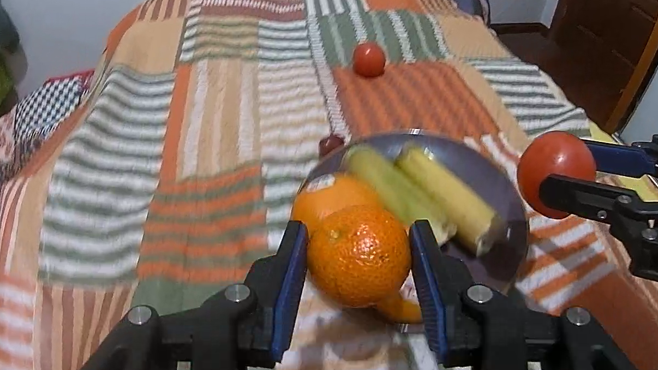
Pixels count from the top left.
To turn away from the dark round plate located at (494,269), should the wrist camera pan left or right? left
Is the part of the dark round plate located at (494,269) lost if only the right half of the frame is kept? no
